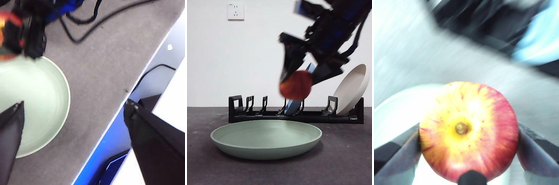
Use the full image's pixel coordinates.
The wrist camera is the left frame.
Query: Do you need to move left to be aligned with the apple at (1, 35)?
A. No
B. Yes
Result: B. Yes
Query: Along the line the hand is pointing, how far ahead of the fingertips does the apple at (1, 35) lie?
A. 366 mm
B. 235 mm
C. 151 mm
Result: B. 235 mm
